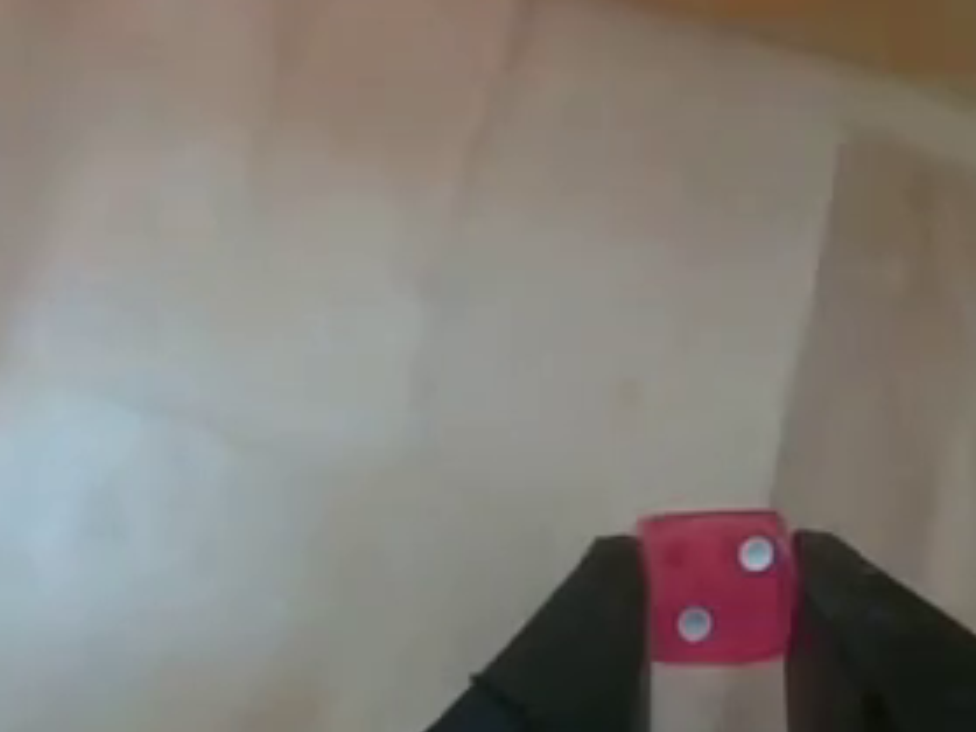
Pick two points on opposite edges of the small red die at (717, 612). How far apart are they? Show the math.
Real size: about 1.4 cm
Edge pixels: (717, 513), (717, 667)
Apparent size = 667 - 513 = 154 px
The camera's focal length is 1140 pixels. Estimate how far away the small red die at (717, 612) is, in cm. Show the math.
Distance = focal length * real size / apparent size = 1140 * 1.4 / 154 = 10.4 cm
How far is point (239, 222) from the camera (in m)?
0.130
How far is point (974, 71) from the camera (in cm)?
14.0
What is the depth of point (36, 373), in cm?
12.4
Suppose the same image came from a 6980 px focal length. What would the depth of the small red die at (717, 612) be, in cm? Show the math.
Distance = focal length * real size / apparent size = 6980 * 1.4 / 154 = 63.5 cm
